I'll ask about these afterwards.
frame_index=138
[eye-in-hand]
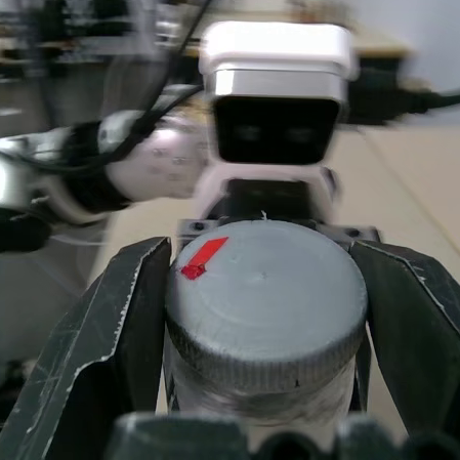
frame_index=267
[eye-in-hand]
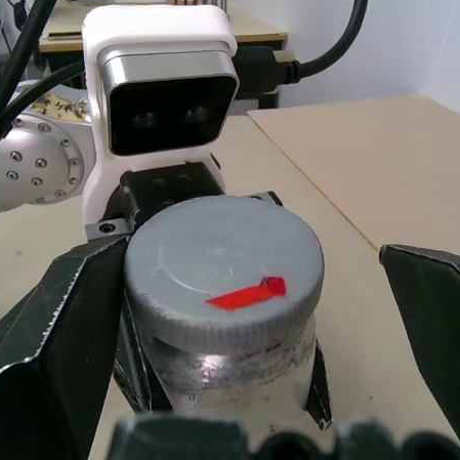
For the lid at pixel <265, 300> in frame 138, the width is 1.7 inches.
